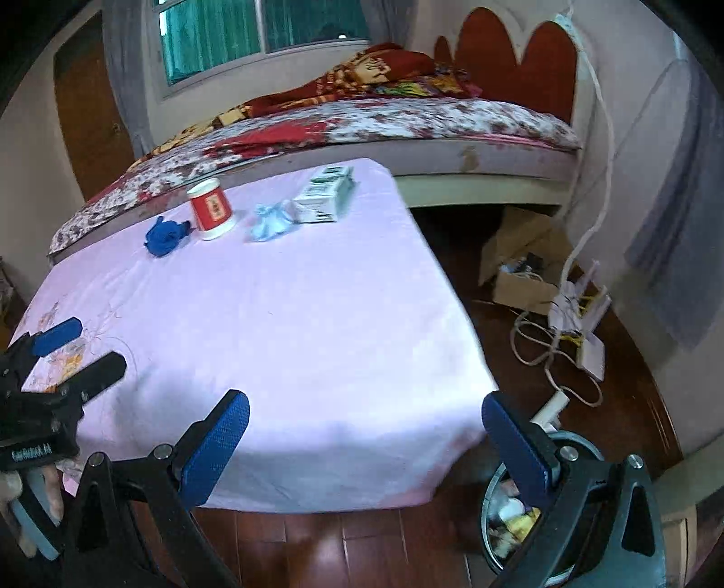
Input: What's the z-distance of the spot at pixel 408,489 from the camera? Give it in m.
Output: 0.364 meters
Input: In this picture, how far from the camera is the spot at pixel 311,364? Give it in m.
Output: 0.212 meters
Input: Length of the straight line joining the spot at pixel 408,489 and the spot at pixel 311,364? Give it in m.
Output: 0.301 meters
Input: I'd like the distance from the camera to the spot at pixel 503,241. Give it in m.
Output: 0.890 meters
Input: Check whether the distance from the camera to the spot at pixel 268,174 is below 0.7 meters. (yes/no)
Output: Yes
Input: Estimate depth: the spot at pixel 311,438. Give it in m.
Output: 0.179 meters
Input: Need depth of the spot at pixel 137,323 from the camera. Give it in m.
Output: 0.269 meters
Input: i need the depth for the spot at pixel 440,174
Give it in m.
Output: 0.648 meters
